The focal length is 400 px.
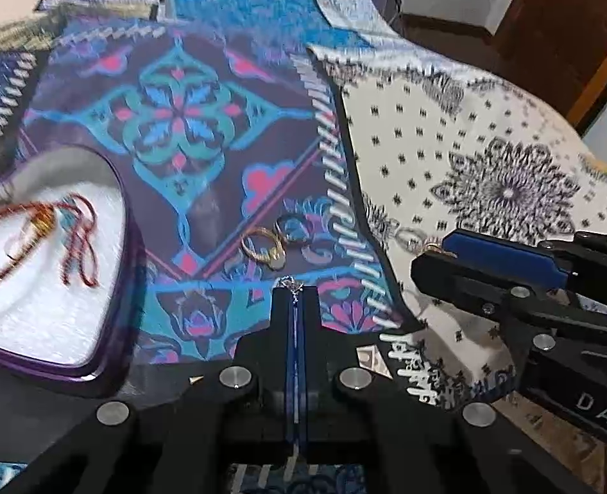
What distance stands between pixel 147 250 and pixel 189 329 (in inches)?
1.67

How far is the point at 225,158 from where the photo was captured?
0.674 feet

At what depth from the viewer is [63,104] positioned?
18.5 centimetres

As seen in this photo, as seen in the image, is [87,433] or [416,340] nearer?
[87,433]

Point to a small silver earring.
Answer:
(290, 282)

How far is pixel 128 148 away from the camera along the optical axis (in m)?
0.191

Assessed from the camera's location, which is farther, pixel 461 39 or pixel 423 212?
pixel 461 39

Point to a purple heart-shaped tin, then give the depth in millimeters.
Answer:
[117,294], 124 millimeters

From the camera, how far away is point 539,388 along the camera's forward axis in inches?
3.51

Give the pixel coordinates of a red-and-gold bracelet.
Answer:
(1, 255)

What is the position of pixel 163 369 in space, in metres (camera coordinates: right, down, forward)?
(-0.054, 0.049, 0.144)

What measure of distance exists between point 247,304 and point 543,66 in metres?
2.027

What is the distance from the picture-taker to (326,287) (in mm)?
191

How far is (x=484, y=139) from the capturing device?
0.909 feet

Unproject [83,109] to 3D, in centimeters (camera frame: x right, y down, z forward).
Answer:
(-12.6, -7.5, 18.8)

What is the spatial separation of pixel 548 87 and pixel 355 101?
185.3 cm

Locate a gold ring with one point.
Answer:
(265, 247)

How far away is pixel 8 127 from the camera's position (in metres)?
0.166

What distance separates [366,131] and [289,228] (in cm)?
9.3

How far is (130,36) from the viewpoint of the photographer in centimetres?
22.6

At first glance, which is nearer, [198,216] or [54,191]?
[54,191]
